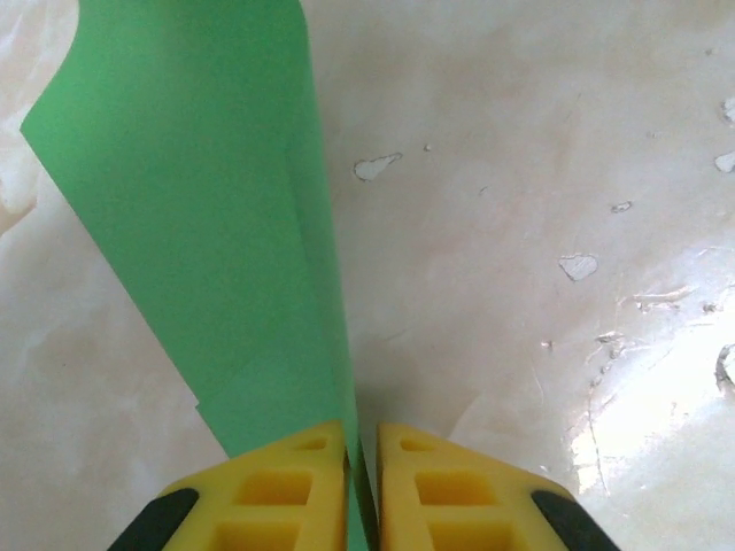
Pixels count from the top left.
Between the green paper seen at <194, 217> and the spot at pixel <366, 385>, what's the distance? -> approximately 6.4 cm
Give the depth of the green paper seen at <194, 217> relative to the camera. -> approximately 12.2 cm
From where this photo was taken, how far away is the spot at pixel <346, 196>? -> approximately 11.6 cm
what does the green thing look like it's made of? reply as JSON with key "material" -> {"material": "paper"}
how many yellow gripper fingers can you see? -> two fingers
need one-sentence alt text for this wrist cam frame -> A folded green sheet lies on a glossy, chipped beige surface with its edge between two yellow gripper fingers.
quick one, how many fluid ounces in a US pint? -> There are 16 US fluid ounces in a US pint.
